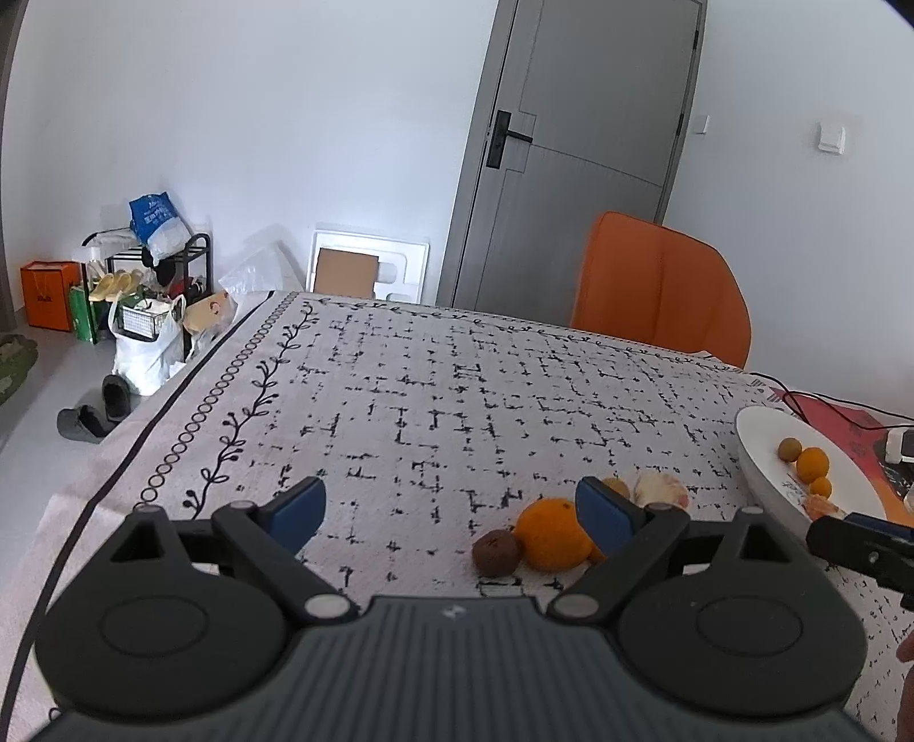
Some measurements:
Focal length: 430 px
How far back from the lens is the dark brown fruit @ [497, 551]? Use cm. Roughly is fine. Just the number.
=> 20
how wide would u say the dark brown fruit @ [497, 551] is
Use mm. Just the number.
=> 25
